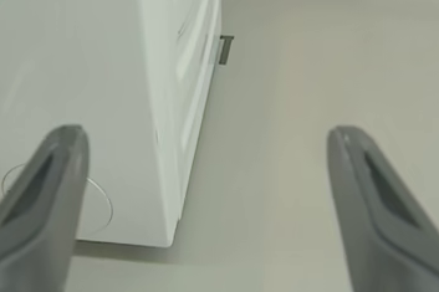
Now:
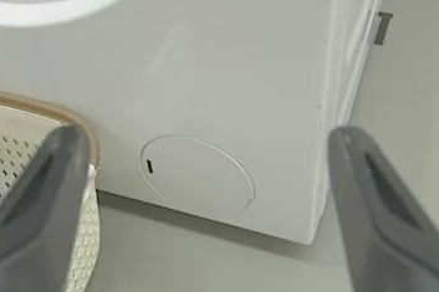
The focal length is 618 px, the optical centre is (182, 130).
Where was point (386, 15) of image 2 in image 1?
[227, 38]
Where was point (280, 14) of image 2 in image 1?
[103, 42]
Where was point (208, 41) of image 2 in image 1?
[45, 73]
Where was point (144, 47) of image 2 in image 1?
out of view
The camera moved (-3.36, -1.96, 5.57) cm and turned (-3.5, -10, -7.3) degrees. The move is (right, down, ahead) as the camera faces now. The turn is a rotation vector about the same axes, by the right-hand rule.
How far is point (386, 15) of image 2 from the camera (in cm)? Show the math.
Match in image 1: (227, 38)
Lens distortion: small
Without the rotation = (227, 38) rotated by (3.5, 10, 7.3) degrees = (353, 9)
Disparity in x = 353 - 386 = -33 px
Pixels from centre = 353 - 182 = 171 px
Depth = (focal length * move right - pixels from centre * move ahead) / disparity = (618 * (-3.36) - 171 * 5.57) / (-33) = (-2076.48 - 952.47) / (-33) = -3028.95 / (-33) = 91.8 cm
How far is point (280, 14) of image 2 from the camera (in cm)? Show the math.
Match in image 1: (103, 42)
Lens distortion: small
Without the rotation = (103, 42) rotated by (3.5, 10, 7.3) degrees = (225, 1)
Disparity in x = 225 - 280 = -55 px
Pixels from centre = 225 - 182 = 43 px
Depth = (focal length * move right - pixels from centre * move ahead) / disparity = (618 * (-3.36) - 43 * 5.57) / (-55) = (-2076.48 - 239.51) / (-55) = -2315.99 / (-55) = 42.1 cm
